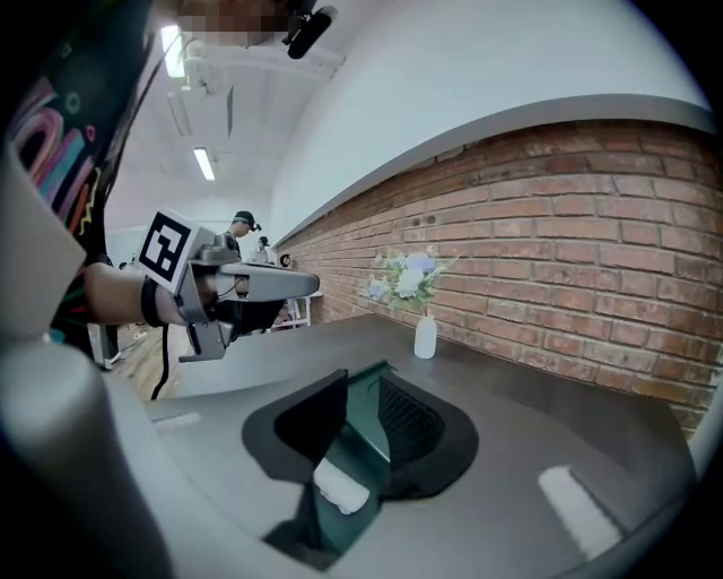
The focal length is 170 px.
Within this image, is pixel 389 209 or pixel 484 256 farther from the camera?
pixel 389 209

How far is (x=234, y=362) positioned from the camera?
15.89 inches

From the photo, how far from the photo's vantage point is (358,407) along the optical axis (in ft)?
0.719

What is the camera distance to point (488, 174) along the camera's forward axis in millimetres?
392

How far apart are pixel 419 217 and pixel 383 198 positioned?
9.94 inches

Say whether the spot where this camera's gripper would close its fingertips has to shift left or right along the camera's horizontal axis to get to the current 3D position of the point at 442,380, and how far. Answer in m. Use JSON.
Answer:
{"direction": "right", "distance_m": 0.196}

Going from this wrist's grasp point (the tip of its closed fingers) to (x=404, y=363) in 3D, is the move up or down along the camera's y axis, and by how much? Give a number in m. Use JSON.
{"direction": "down", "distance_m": 0.163}

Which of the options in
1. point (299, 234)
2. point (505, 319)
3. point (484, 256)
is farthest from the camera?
point (299, 234)

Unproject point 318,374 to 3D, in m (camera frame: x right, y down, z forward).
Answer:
(-0.114, 0.227, 0.395)

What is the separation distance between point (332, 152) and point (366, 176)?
0.489m

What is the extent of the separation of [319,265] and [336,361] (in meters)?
1.178

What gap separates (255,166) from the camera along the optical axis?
2779mm

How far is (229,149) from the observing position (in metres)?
2.055

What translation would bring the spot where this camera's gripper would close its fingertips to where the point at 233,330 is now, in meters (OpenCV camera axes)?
(-0.135, -0.003, 0.051)

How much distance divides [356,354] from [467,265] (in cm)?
44.5

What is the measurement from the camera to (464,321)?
50.3cm

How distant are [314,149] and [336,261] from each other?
99.6 centimetres

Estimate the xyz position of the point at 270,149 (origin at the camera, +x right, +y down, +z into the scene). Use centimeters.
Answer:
(-164.7, -241.6, 234.6)

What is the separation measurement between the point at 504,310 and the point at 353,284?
807mm

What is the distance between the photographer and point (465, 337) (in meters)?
0.499

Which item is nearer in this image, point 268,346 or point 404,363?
point 404,363

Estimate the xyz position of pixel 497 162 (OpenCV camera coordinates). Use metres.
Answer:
(0.400, -0.365, 0.360)

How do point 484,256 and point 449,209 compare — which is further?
point 449,209

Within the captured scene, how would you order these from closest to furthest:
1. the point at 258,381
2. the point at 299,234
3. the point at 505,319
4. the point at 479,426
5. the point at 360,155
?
the point at 479,426 → the point at 258,381 → the point at 505,319 → the point at 360,155 → the point at 299,234

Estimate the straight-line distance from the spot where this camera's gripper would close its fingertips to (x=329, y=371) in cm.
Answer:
35.8

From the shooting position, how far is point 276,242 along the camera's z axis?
3.008 metres

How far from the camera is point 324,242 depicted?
1395 mm
